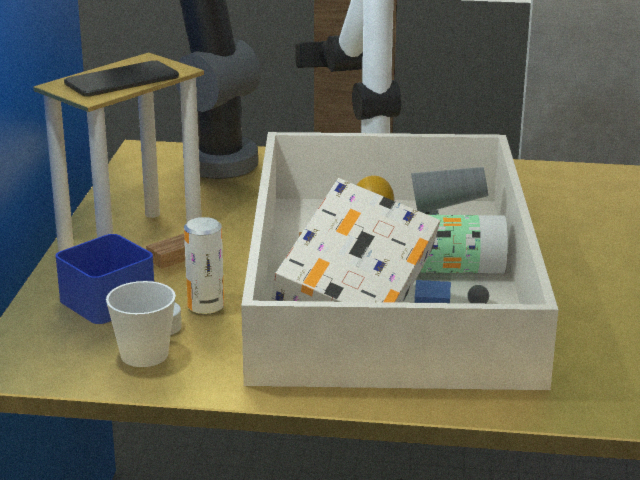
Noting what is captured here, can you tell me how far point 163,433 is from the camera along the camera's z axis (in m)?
2.939

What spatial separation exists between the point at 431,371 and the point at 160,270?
51.0cm

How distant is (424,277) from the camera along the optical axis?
1937 millimetres

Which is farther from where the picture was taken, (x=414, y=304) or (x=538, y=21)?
(x=538, y=21)

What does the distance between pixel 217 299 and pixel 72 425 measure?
2.514 feet

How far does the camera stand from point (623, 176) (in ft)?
7.531

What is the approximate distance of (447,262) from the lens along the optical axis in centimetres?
190.8

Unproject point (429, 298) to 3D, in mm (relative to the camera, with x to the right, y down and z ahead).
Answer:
(152, 81, 1779)

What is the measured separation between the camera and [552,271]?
6.441 ft

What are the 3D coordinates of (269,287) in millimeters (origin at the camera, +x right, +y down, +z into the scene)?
(-75, 71, 1907)

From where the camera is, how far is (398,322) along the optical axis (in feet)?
5.326

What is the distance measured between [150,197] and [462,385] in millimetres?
699

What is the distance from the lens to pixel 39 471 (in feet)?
7.484

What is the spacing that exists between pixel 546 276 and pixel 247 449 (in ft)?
4.426

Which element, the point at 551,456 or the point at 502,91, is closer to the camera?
the point at 551,456

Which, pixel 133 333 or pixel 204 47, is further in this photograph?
pixel 204 47

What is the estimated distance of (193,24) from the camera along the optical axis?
7.212ft
